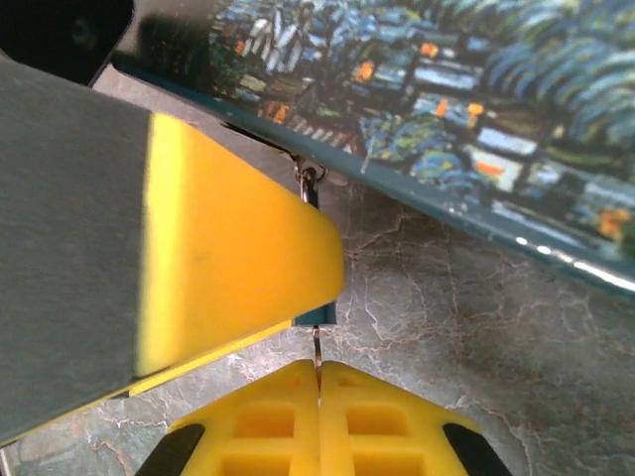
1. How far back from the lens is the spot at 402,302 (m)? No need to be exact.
0.13 meters
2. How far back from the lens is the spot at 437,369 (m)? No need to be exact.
0.12 meters
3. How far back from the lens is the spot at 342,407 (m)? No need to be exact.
0.07 meters
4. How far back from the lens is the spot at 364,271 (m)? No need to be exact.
0.14 meters
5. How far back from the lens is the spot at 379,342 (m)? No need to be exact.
0.13 meters
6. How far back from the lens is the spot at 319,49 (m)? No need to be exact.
0.07 meters
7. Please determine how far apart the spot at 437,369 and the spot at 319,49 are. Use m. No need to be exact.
0.09 meters
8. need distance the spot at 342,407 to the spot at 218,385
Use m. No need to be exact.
0.12 meters
